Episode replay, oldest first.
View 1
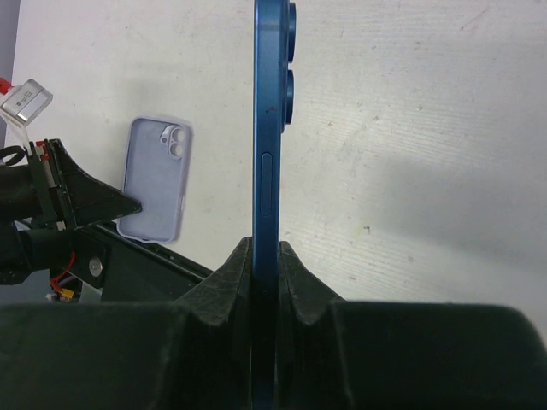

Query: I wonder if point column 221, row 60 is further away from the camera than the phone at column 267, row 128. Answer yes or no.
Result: yes
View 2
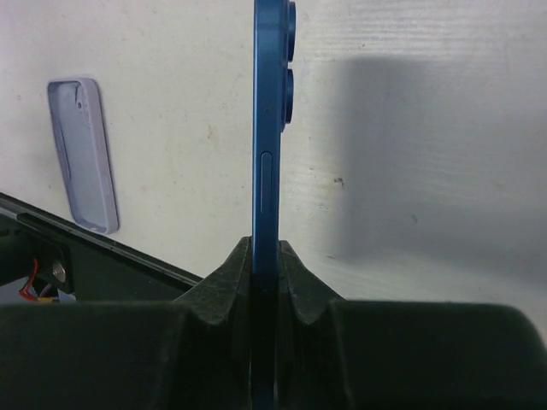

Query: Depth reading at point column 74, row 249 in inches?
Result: 16.0 inches
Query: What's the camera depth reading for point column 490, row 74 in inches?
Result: 5.7 inches
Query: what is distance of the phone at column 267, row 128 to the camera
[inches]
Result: 3.6 inches
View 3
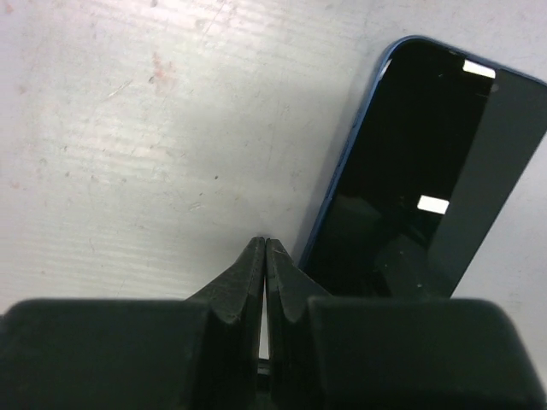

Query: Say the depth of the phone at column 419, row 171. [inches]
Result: 5.3 inches
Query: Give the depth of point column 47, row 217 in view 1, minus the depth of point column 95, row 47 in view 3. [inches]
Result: 8.7 inches
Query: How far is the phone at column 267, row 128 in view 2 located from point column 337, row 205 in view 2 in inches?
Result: 4.7 inches
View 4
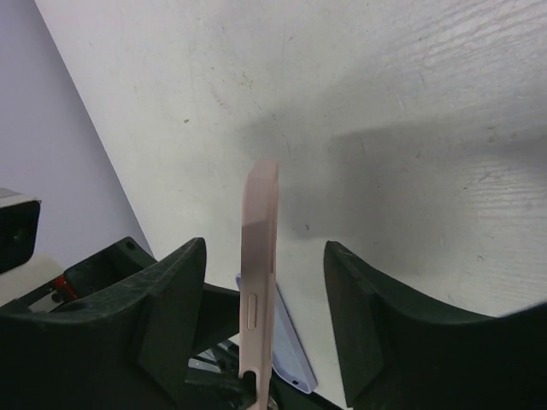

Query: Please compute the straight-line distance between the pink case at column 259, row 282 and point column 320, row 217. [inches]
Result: 5.1 inches
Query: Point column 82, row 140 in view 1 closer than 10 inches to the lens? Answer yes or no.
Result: no
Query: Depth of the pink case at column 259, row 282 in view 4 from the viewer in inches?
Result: 5.7 inches
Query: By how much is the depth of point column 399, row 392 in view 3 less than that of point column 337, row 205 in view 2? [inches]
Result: 6.8 inches
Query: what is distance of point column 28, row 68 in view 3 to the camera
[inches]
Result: 4.9 inches
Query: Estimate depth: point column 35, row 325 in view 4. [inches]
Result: 1.7 inches
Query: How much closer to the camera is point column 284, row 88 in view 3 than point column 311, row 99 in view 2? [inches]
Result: 2.5 inches
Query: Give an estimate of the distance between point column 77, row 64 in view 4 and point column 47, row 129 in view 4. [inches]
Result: 6.1 inches
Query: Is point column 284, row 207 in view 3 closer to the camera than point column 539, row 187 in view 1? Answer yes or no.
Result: yes
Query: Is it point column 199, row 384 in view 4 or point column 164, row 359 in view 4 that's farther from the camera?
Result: point column 199, row 384 in view 4
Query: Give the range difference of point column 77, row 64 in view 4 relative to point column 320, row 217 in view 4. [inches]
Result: 13.1 inches
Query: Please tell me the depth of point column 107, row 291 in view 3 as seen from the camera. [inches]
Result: 6.2 inches
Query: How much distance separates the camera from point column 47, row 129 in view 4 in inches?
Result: 26.1 inches
